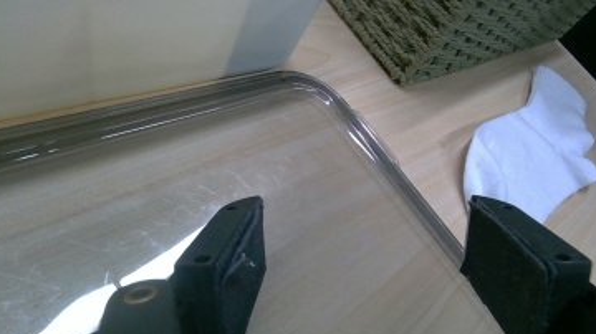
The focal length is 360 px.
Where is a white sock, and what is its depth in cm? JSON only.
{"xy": [528, 167], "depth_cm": 27.0}
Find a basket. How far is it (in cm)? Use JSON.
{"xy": [429, 37], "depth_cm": 22.0}
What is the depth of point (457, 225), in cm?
20.7
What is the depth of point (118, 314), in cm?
6.1
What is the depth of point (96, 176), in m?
0.128
